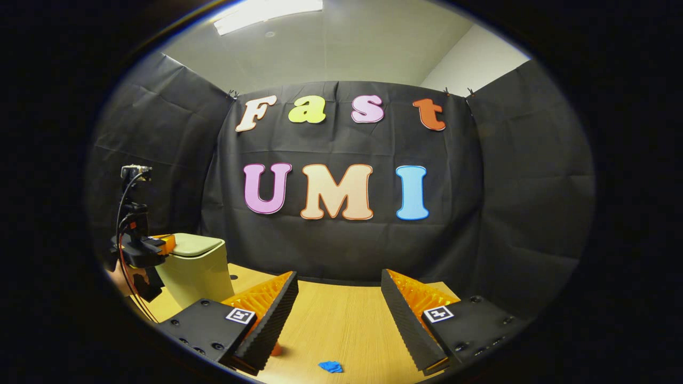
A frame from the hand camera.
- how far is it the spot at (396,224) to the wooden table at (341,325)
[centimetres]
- Somewhere around 59.5 centimeters.
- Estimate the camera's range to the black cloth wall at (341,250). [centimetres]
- That's 89.2 centimeters.
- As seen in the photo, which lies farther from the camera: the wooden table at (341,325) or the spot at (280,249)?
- The spot at (280,249) is more distant.
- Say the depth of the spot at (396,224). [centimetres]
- 84.6 centimeters.
